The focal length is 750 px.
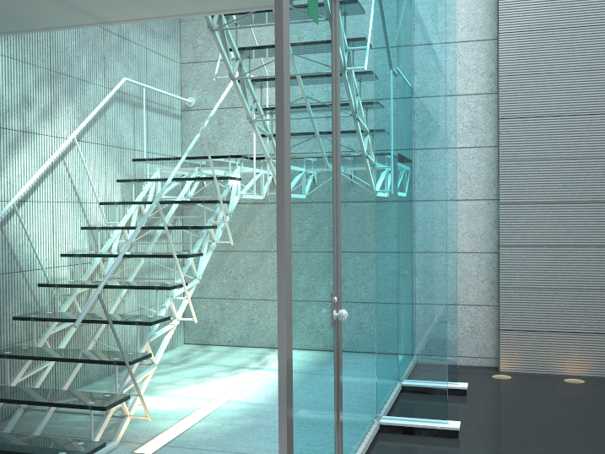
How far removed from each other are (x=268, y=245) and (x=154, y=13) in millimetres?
3208

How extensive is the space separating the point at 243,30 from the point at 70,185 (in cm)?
229

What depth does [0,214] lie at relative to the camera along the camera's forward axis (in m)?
3.87

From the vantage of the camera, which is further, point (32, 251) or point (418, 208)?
point (32, 251)

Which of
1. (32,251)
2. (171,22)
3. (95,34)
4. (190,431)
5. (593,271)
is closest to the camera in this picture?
(190,431)

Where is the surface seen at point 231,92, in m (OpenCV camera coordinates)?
(-0.60, -1.13, 6.28)

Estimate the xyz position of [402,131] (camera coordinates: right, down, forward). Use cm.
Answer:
(53, -51, 405)

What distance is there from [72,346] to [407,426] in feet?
7.11

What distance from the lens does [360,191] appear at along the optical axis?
145 inches

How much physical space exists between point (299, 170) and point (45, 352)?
77.7 inches

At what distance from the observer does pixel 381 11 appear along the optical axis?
4.07 m

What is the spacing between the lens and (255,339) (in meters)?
6.27

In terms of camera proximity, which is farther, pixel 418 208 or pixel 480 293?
pixel 480 293

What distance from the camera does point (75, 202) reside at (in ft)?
15.7

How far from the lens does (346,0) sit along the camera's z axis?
335cm

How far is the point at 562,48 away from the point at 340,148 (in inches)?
118

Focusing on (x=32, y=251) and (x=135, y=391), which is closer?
(x=32, y=251)

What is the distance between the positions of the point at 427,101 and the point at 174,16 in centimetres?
146

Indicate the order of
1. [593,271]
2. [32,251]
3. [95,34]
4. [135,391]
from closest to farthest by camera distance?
[32,251]
[135,391]
[95,34]
[593,271]

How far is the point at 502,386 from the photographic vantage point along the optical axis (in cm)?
514

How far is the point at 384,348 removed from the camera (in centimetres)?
410

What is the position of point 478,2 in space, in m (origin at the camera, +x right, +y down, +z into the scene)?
(1.33, -1.71, 5.77)

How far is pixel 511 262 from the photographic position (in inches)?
220
